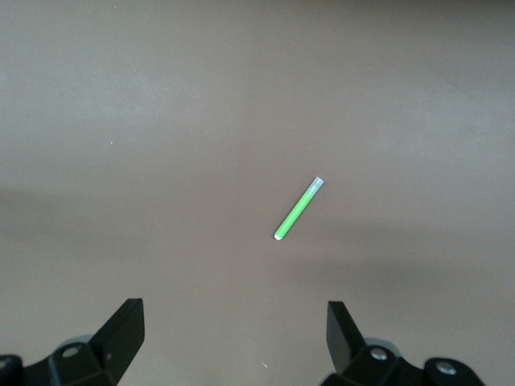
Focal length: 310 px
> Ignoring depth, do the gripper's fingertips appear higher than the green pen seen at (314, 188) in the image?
No.
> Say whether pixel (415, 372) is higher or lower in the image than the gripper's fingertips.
In the image, pixel (415, 372) appears lower than the gripper's fingertips.
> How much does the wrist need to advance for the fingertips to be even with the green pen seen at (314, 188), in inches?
Looks like 15.2 inches.
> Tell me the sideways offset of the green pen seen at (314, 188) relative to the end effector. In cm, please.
11.0 centimeters right, more or less.
